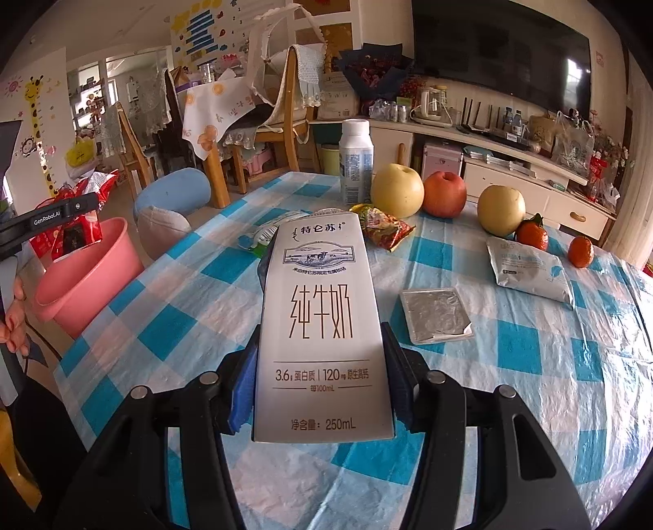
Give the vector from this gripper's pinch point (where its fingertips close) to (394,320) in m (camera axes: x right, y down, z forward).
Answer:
(0.065, 0.013, 0.089)

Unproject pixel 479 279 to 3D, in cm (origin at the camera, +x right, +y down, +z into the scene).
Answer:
(18.3, 1.6, 25.0)

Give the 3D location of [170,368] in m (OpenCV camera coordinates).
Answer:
(-0.137, 0.092, 0.181)

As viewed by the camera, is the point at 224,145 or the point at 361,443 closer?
the point at 361,443

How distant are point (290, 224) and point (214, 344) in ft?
0.436

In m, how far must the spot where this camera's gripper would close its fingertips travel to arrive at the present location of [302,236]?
0.058

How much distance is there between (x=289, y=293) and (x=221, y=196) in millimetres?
1466

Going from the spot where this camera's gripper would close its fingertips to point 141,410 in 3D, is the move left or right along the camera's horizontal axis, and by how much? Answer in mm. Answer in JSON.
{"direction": "left", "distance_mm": 57}

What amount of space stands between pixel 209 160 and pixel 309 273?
1.401 metres

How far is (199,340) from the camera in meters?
0.206

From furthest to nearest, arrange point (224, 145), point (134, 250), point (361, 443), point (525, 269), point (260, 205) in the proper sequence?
point (224, 145) > point (260, 205) > point (134, 250) > point (525, 269) > point (361, 443)

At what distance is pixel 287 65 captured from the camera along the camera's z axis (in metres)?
0.951

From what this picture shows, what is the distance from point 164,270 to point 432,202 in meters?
0.390

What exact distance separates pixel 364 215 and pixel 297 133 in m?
1.308

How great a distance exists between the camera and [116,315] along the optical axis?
0.739 feet

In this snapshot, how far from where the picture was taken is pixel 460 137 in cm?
104.2

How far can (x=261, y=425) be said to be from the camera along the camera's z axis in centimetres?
7.8

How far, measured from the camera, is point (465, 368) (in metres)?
0.172

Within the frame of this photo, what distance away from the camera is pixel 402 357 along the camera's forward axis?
8.7 cm

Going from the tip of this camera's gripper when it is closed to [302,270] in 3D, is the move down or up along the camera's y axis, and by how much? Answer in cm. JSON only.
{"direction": "up", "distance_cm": 3.5}

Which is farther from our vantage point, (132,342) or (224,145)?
(224,145)

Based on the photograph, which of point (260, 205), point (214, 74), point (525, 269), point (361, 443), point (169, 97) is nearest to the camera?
point (361, 443)

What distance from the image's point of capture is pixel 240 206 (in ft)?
1.325

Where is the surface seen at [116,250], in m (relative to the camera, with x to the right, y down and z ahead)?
(-0.276, -0.020, 0.251)

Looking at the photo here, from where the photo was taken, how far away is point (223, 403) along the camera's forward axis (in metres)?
0.066

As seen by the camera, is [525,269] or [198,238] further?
[198,238]

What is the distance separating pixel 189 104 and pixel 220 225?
1118 millimetres
